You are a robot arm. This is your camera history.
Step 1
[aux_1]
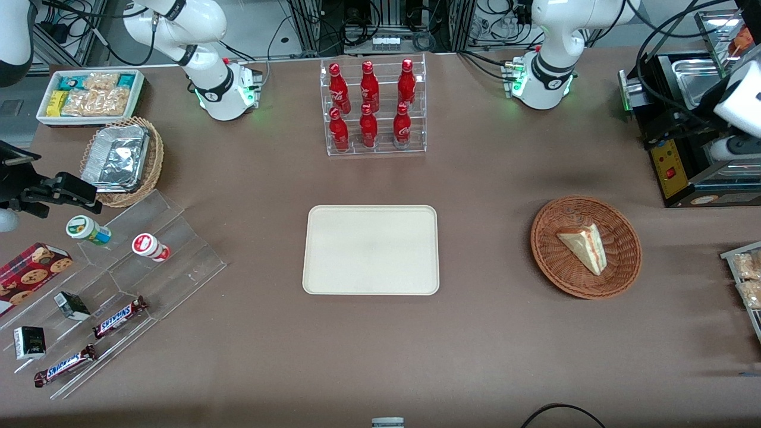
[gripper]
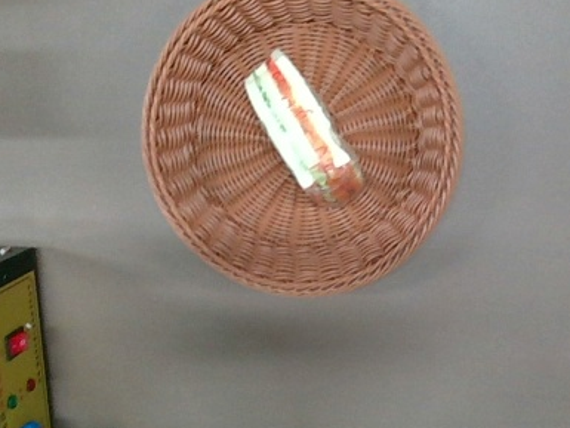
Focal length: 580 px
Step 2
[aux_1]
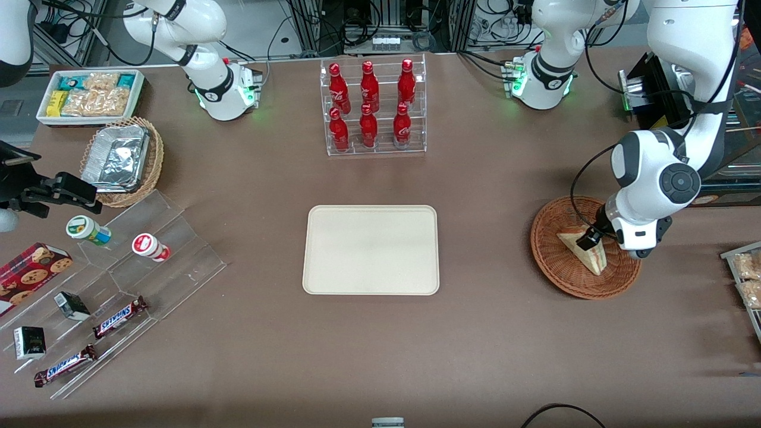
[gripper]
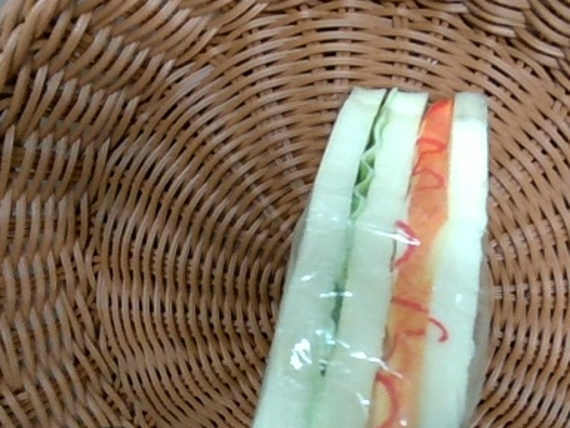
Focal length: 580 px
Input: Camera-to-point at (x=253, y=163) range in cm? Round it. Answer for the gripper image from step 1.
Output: 59
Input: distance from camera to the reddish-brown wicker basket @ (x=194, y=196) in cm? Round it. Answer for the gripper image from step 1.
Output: 58
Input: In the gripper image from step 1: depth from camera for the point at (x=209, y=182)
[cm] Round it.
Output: 59
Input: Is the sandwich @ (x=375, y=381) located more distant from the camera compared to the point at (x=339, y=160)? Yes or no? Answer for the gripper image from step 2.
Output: No
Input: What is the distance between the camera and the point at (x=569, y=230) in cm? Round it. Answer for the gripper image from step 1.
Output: 57
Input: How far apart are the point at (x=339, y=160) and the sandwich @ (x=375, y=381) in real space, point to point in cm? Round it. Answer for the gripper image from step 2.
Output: 7
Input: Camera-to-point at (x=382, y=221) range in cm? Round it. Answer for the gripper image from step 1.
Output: 57
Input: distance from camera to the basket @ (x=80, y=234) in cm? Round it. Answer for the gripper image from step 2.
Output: 24
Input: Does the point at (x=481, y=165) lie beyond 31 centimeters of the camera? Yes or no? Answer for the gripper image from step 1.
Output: Yes
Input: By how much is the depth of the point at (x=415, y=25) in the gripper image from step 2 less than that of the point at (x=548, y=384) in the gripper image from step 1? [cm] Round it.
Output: 39
